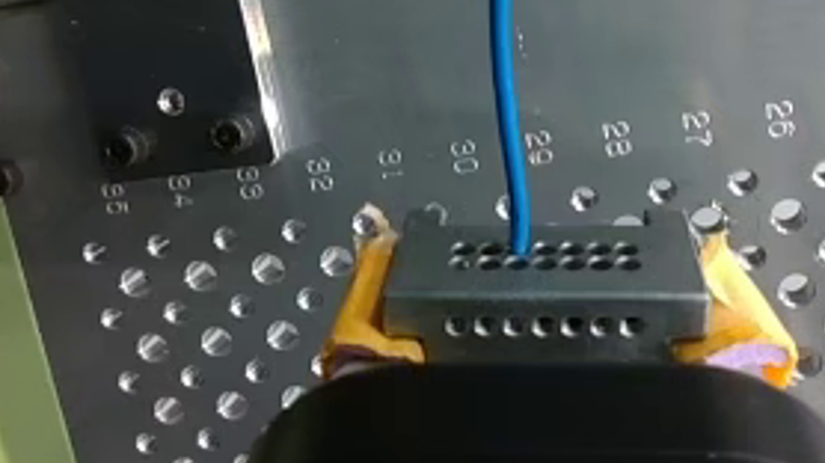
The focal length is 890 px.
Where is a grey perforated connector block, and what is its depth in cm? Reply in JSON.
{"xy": [592, 301], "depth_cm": 11.0}
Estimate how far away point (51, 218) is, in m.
0.252
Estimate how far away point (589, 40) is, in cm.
22.0
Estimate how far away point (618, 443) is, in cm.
7.4
